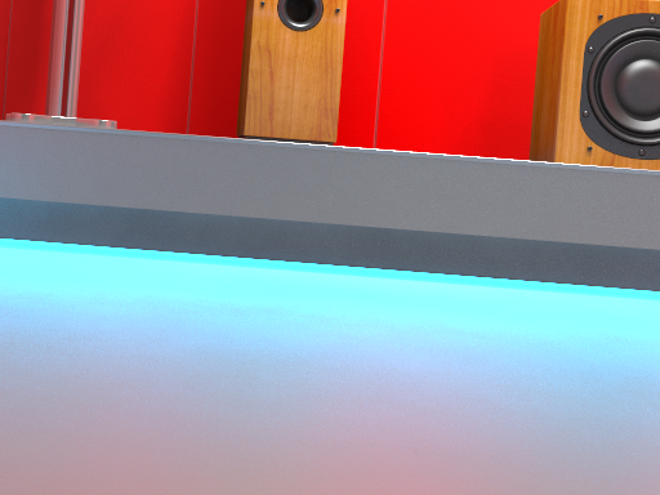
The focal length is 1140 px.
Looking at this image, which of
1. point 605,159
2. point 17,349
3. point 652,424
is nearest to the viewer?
point 652,424

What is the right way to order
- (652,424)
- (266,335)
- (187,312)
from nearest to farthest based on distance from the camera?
1. (652,424)
2. (266,335)
3. (187,312)

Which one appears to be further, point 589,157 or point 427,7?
point 427,7

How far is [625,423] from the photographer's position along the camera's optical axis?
112cm

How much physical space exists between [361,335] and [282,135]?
1.02 meters

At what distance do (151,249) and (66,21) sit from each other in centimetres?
55

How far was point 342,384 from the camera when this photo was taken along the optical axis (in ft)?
3.92

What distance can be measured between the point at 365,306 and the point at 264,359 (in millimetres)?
541

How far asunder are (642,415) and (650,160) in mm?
1334

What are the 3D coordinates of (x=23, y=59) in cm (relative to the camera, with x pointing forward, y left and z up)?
(302, 82, 50)

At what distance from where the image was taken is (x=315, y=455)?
2.98ft

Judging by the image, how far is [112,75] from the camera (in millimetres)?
3018

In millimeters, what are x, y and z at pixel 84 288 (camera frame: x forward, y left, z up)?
(1771, 381, -63)

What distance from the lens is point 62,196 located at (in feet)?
7.39

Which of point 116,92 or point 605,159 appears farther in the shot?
point 116,92

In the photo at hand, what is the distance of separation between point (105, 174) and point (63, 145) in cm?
10

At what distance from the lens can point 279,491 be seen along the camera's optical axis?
2.65ft

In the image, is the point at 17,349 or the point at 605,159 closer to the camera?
the point at 17,349

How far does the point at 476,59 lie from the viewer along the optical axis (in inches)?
118

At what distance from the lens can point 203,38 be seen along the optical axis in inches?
118

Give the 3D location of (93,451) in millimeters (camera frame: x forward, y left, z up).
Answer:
(867, 178, -153)

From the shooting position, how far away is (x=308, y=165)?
2.24 metres

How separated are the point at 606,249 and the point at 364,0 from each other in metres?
0.99
